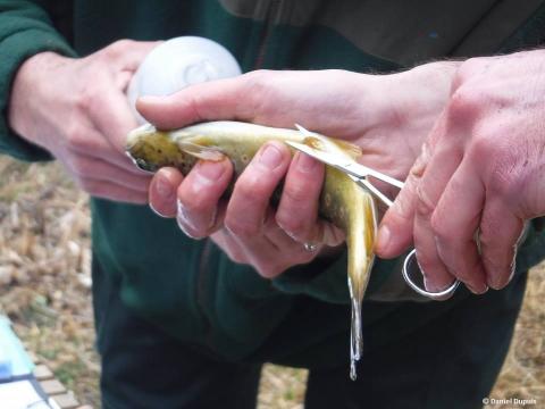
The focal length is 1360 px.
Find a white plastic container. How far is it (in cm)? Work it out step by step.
Position in the image: (181, 67)
Endpoints: (128, 85), (228, 51)
Size in pixels = sqrt((228 - 128)^2 + (85 - 51)^2) = 106 px
Real size ≈ 6.0 cm
Depth = focal length * real size / size in pixels = 1360 * 6.0 / 106 = 77.0 cm
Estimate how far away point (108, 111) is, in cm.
79.4
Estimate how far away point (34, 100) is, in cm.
86.1
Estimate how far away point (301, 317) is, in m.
0.899
